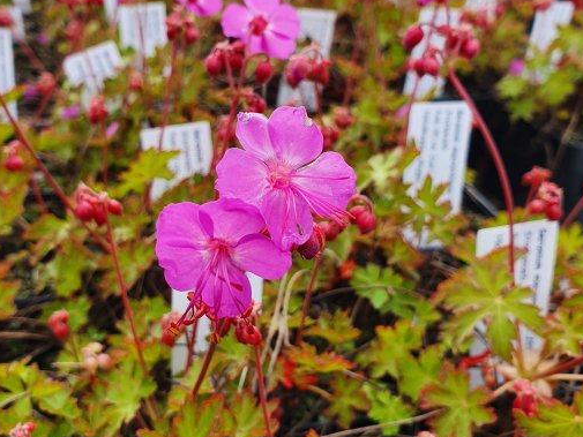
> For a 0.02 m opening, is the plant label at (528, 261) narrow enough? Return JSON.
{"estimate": false}
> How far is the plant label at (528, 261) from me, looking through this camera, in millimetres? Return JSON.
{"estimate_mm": 503}
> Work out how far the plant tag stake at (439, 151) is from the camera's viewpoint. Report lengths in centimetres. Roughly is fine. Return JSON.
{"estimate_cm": 56}
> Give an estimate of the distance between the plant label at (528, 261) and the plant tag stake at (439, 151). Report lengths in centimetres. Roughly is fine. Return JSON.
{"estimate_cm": 8}
